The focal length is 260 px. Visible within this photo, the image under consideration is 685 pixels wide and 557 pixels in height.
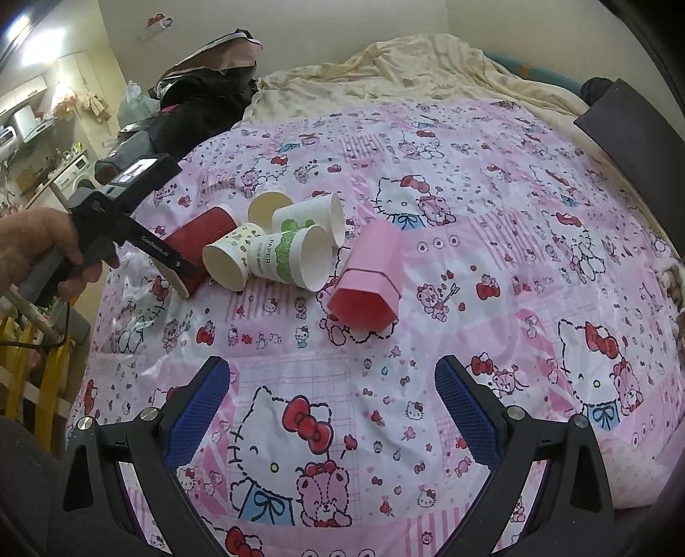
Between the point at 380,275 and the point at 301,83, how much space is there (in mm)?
1295

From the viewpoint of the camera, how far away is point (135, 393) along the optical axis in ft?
0.786

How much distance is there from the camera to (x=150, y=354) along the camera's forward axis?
0.278m

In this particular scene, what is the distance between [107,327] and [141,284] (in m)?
0.109

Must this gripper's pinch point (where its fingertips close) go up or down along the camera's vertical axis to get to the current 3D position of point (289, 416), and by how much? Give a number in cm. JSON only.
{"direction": "down", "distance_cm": 8.2}

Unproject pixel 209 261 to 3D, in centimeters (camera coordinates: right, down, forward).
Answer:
(-15.2, -2.9, 30.5)

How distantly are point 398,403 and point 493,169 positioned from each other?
16.69 inches

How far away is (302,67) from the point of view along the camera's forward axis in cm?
111.5

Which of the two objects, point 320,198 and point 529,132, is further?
point 529,132

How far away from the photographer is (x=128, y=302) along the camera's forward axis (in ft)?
1.097

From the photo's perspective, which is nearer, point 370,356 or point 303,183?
point 370,356

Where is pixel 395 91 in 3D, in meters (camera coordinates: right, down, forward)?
(0.259, -0.781, 0.834)

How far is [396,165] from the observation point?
43.2 centimetres

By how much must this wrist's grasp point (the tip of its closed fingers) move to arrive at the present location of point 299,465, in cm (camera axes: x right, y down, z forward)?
(-2.8, 11.5, 5.3)

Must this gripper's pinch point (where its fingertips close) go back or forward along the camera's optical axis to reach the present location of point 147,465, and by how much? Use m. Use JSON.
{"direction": "back", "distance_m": 0.086}

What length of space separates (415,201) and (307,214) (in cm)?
16.8

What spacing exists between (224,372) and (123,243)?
0.184m

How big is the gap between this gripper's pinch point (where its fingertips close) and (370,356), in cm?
12.9

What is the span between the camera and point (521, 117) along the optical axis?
0.522 meters

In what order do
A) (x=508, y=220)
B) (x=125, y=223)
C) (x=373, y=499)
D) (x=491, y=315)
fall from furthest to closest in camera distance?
(x=508, y=220) > (x=491, y=315) > (x=125, y=223) > (x=373, y=499)

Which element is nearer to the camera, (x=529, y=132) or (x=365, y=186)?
(x=365, y=186)

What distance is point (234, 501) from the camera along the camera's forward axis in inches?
6.39

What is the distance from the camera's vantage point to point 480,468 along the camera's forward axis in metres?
0.150

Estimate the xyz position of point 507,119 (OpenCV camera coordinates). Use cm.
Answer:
(50.5, -47.3, 51.9)

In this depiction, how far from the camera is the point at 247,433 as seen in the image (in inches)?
8.11

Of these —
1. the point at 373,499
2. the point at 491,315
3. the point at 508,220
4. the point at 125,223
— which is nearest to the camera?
the point at 373,499

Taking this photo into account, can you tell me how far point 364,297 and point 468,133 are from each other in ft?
1.728
